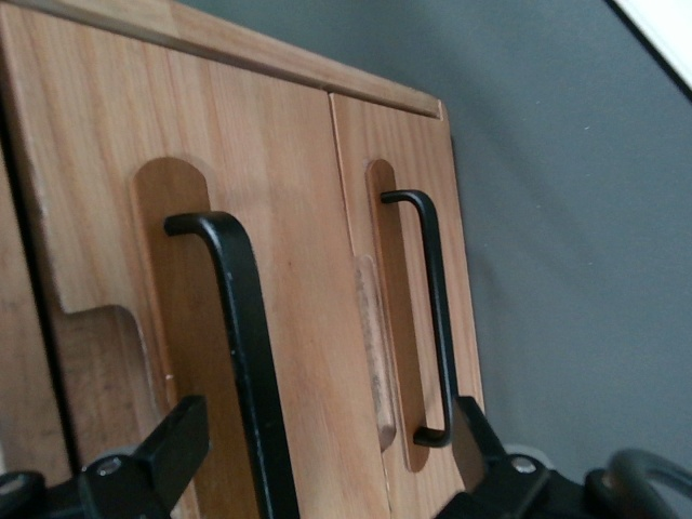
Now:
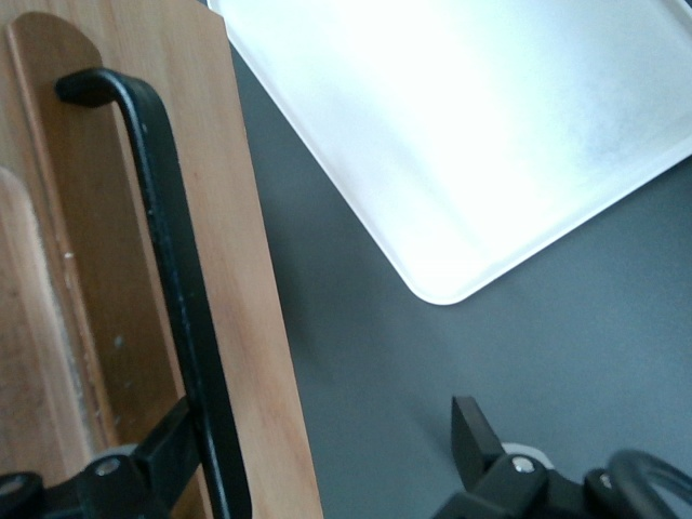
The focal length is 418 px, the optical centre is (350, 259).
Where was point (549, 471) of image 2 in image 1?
on the gripper
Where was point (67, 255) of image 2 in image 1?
moved
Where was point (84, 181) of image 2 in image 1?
moved
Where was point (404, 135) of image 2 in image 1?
out of view
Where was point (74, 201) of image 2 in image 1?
moved
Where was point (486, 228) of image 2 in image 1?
out of view
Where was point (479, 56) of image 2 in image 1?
out of view
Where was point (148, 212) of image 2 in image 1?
moved
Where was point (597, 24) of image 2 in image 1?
out of view
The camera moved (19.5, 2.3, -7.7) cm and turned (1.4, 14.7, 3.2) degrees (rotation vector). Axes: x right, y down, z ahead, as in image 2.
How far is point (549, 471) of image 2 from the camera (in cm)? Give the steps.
In image 1: it moves with the camera, so can't triangulate
Depth ≈ 9.4 cm
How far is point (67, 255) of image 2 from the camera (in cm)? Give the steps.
In image 1: it moved, so can't triangulate
Depth ≈ 12.5 cm
